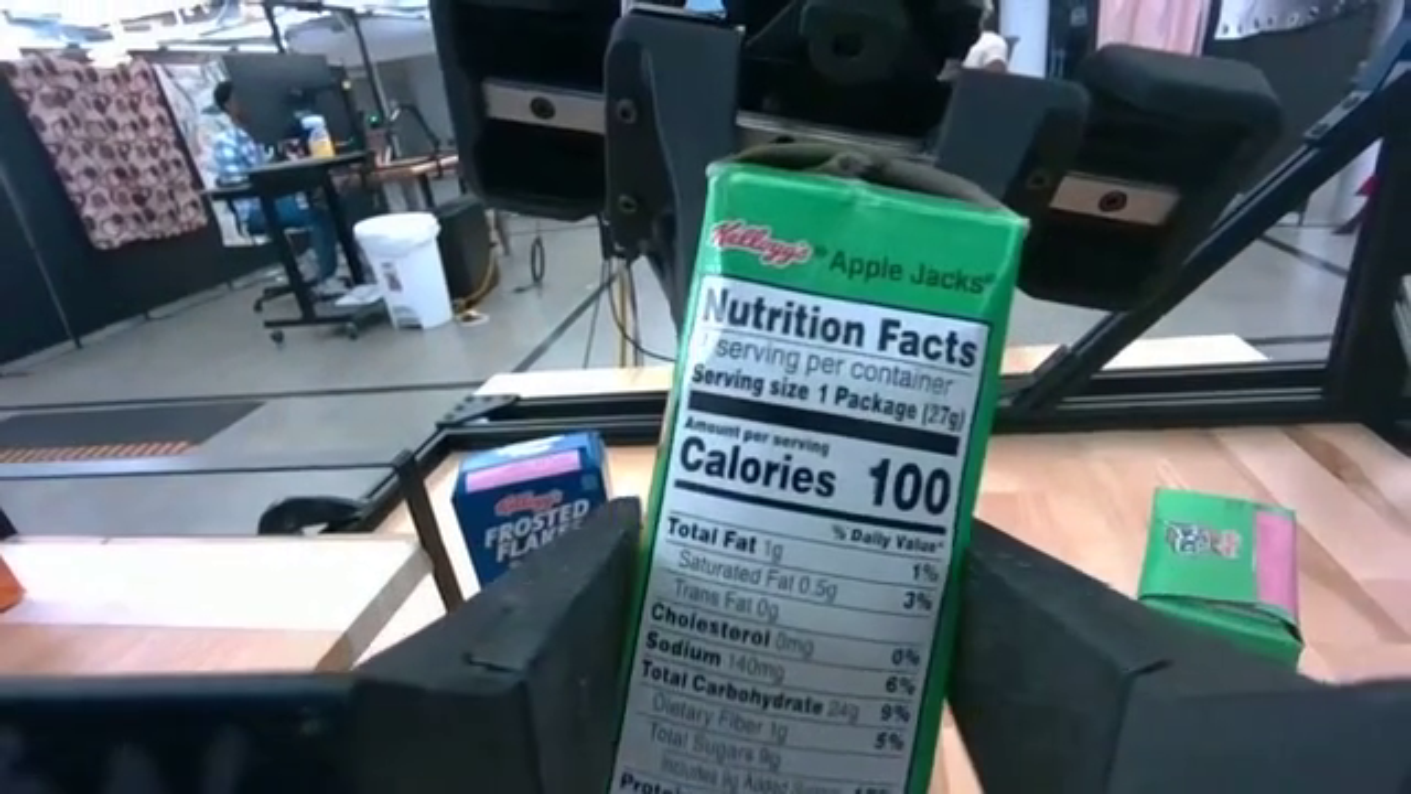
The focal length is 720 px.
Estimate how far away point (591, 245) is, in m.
5.073
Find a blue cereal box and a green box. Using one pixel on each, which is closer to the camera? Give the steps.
Blue cereal box: at (532, 486), depth: about 34.1 cm
Green box: at (1222, 541), depth: about 23.4 cm
Compare the depths: 23.4 < 34.1
Closer: green box
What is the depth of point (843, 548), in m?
0.084
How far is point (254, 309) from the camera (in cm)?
463.6
